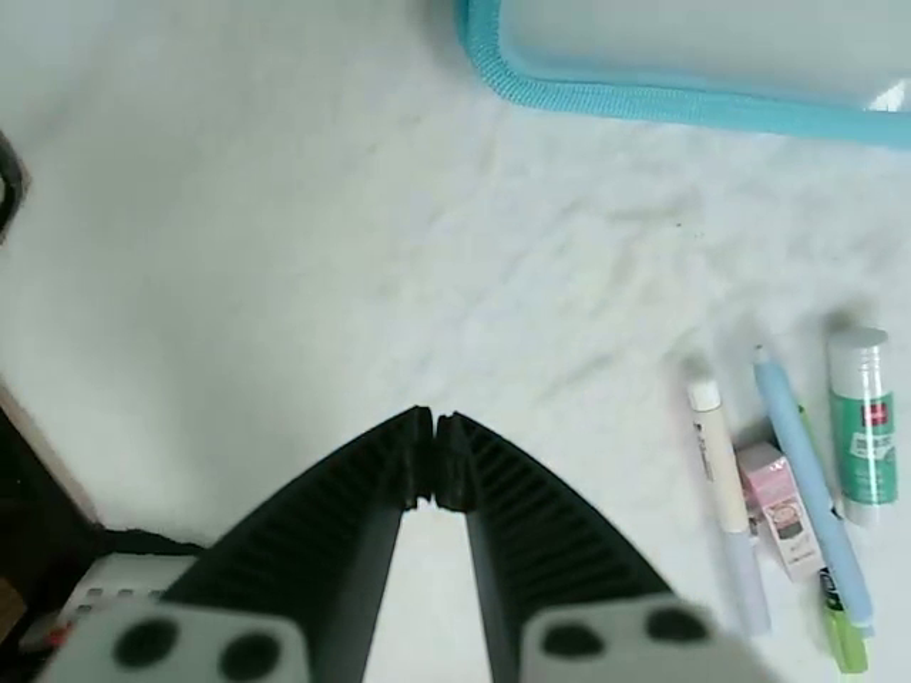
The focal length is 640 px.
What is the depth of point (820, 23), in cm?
20.9
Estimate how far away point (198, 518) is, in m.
0.26
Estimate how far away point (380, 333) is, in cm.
23.6
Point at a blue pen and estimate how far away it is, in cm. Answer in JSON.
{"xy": [800, 477], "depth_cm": 25.3}
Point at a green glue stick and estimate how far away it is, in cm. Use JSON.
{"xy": [861, 429], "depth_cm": 24.5}
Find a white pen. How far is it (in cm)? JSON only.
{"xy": [715, 477], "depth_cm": 25.1}
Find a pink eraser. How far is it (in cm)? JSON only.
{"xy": [776, 510], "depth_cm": 25.5}
